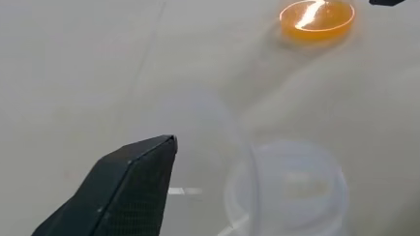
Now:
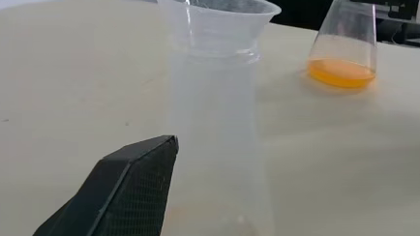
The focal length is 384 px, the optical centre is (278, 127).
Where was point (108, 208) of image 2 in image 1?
on the gripper
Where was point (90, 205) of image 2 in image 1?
on the gripper
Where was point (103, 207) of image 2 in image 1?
on the gripper
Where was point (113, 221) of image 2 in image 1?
on the gripper
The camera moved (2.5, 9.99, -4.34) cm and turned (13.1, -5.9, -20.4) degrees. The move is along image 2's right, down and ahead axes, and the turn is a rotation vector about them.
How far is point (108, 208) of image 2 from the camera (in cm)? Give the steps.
Match in image 1: it moves with the camera, so can't triangulate
Depth ~ 6.3 cm
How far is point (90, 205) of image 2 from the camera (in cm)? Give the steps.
Match in image 1: it moves with the camera, so can't triangulate
Depth ~ 6.3 cm
